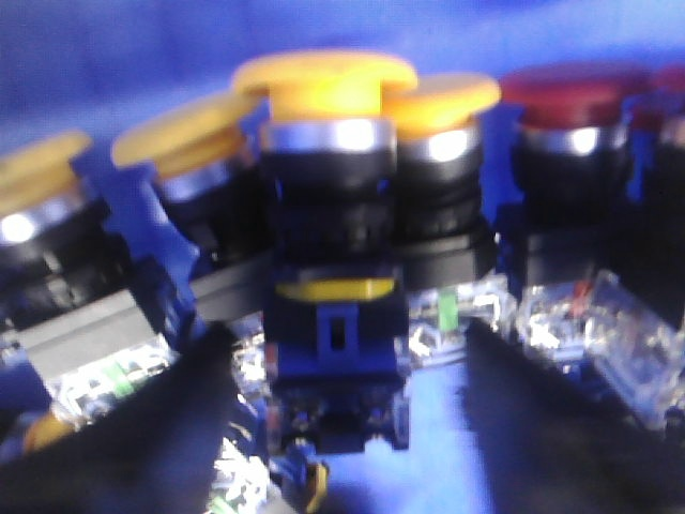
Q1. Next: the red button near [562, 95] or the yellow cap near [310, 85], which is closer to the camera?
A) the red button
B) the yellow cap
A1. B

